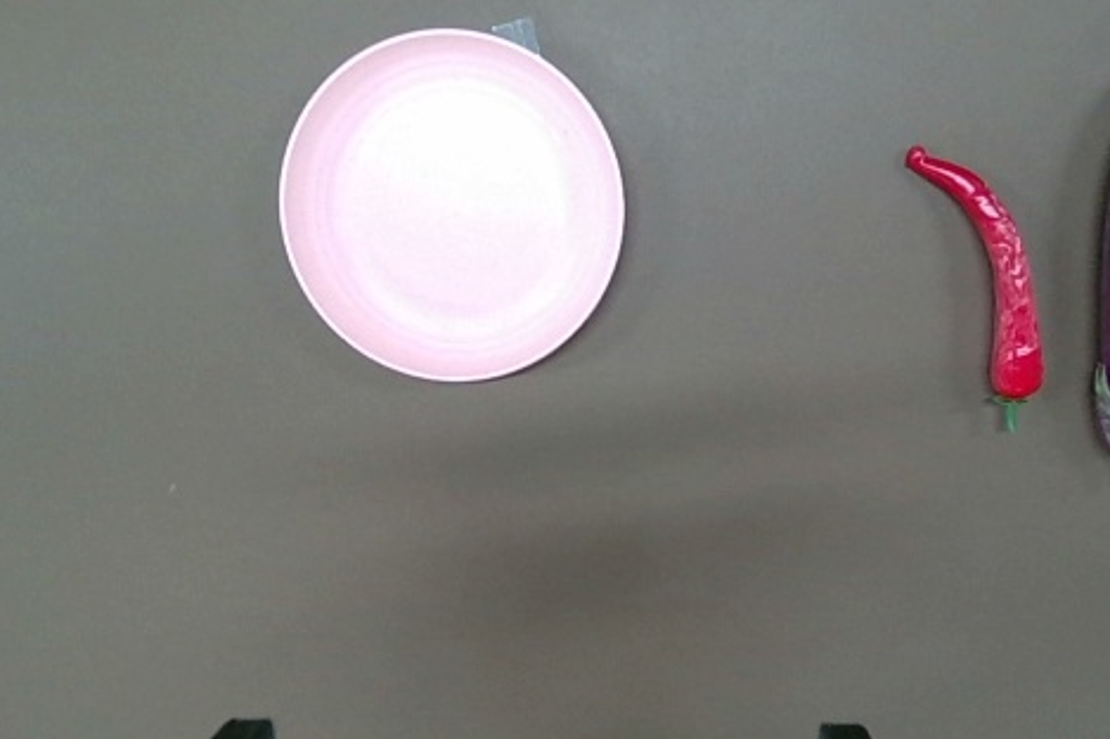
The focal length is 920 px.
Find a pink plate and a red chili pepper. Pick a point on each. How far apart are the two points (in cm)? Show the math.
Pink plate: pixel (450, 178), depth ≈ 53.3 cm
Red chili pepper: pixel (1014, 344), depth ≈ 53.7 cm
Offset in the image plane ≈ 34.4 cm
Depth offset = 53.7 − 53.3 = 0.4 cm
Total distance = √(offset in the image plane² + depth offset²) = √(34.4² + 0.4²) = 34.4 cm
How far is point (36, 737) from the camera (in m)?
0.62
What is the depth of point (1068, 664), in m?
0.59
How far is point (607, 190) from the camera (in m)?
0.53
